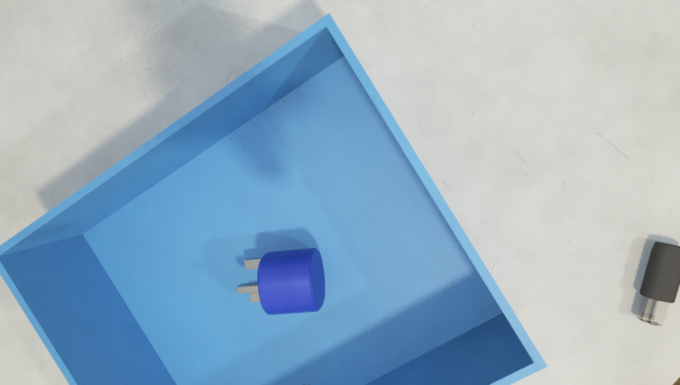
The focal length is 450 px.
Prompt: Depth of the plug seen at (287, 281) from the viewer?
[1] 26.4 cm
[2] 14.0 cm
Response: 1

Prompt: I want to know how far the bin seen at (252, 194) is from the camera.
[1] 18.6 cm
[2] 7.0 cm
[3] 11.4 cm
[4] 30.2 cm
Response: 4

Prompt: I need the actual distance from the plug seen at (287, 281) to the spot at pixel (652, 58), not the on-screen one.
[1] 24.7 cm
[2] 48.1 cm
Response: 1

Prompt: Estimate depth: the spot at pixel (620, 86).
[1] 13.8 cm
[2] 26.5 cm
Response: 2

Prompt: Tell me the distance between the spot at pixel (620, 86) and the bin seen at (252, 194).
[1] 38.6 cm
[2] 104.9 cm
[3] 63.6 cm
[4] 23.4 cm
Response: 4

